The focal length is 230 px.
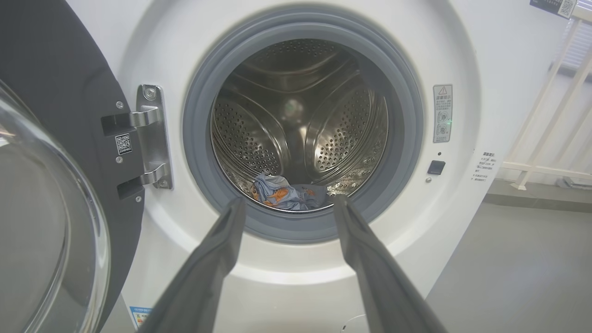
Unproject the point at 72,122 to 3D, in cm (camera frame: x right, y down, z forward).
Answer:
(-18.4, -4.7, 18.1)

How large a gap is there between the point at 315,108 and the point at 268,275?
16.83 inches

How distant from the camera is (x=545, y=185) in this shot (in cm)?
141.8

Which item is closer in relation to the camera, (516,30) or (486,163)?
(516,30)

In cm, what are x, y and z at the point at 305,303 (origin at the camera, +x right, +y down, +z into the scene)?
(1.8, 23.5, 43.2)

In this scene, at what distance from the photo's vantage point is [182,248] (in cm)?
35.1

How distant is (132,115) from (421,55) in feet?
1.125

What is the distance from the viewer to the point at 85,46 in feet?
0.583

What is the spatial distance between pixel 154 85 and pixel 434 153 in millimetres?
383

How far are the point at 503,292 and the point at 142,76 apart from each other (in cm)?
109.6

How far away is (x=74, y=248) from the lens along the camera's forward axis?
0.589ft

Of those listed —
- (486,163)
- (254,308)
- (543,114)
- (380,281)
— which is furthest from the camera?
(543,114)

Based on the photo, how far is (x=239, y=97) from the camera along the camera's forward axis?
0.601 metres

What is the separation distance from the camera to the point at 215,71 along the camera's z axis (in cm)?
26.3

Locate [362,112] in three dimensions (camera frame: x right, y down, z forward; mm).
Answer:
(183, -183, 625)

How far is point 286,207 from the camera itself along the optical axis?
454 mm

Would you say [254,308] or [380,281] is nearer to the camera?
[380,281]

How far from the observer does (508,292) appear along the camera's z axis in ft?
2.380

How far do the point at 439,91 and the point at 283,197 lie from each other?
0.310 meters

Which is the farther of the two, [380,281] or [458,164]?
[458,164]

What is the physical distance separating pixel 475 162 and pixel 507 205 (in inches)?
55.47

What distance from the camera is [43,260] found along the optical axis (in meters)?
0.178

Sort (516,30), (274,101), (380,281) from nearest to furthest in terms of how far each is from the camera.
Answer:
(380,281), (516,30), (274,101)
